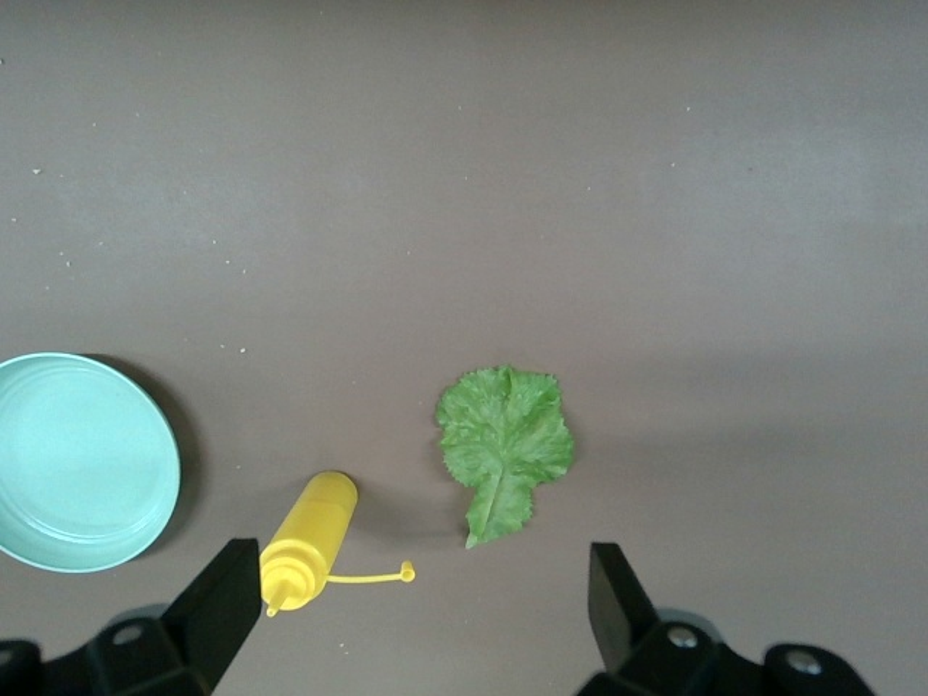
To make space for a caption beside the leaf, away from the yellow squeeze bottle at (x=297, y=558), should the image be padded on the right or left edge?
Right
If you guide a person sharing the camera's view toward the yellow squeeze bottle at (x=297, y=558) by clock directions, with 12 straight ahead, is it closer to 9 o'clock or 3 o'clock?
9 o'clock
